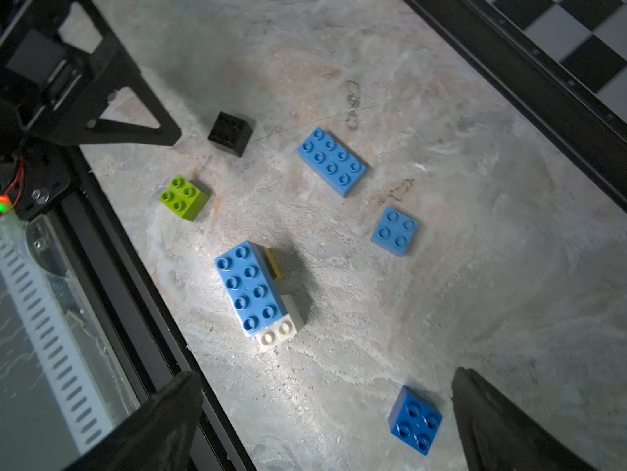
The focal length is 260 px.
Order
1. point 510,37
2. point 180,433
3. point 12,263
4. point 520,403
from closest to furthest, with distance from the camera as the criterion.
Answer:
1. point 180,433
2. point 520,403
3. point 510,37
4. point 12,263

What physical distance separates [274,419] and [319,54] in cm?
34.1

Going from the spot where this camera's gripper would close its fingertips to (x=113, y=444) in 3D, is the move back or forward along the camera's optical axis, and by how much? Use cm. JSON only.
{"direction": "back", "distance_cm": 2.9}

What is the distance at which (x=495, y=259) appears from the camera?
0.776ft

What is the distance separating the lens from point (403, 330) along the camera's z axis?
0.24 m

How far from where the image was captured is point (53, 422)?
268 mm

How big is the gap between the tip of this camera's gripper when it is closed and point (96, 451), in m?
0.06

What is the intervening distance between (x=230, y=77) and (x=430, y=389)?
351mm

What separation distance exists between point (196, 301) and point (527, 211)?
32.6cm

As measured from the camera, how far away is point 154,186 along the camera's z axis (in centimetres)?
28.6

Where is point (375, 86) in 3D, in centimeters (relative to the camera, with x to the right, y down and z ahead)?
(6.5, -14.3, 26.9)

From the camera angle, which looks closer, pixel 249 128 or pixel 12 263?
pixel 249 128

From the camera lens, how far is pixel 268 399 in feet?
0.81

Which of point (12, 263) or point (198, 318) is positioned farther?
point (12, 263)

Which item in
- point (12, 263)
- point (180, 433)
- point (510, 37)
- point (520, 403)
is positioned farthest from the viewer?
point (12, 263)

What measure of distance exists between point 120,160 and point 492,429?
0.36 m

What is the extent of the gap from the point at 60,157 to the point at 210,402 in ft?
0.97

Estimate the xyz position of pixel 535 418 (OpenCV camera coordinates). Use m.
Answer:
(0.188, 0.145, 0.219)

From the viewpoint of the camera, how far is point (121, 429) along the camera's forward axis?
0.07 m

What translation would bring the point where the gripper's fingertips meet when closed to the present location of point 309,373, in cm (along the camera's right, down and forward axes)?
(-0.7, 6.8, 15.0)

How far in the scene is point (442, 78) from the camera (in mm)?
262

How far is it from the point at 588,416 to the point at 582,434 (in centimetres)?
1.5

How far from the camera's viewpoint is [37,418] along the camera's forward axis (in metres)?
0.27

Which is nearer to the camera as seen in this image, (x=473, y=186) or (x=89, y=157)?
(x=473, y=186)

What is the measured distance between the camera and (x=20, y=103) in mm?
151

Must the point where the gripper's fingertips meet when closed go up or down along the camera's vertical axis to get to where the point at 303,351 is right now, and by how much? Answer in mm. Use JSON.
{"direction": "down", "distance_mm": 51}

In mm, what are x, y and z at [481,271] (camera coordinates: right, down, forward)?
(154, 31, 237)
